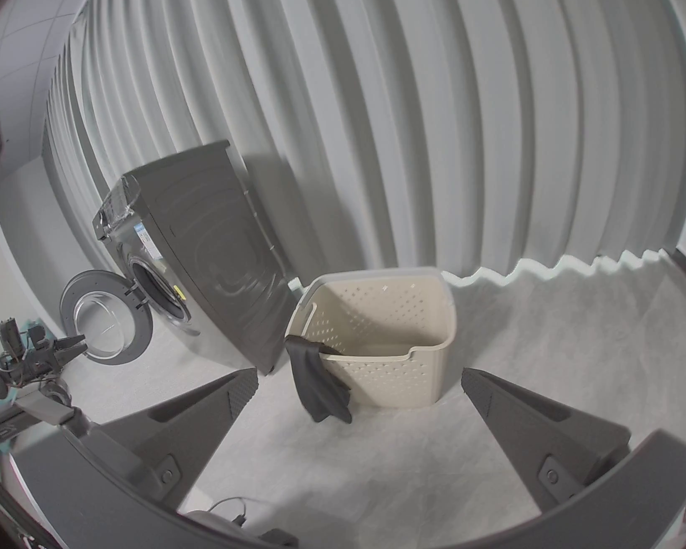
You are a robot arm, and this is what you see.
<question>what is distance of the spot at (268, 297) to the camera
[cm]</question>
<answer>86.0 cm.</answer>
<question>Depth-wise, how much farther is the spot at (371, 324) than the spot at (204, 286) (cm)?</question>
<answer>13.9 cm.</answer>
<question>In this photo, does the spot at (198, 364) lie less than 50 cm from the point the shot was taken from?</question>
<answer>No.</answer>
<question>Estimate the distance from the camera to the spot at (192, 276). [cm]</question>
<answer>55.6 cm.</answer>
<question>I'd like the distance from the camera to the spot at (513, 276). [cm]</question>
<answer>83.7 cm.</answer>
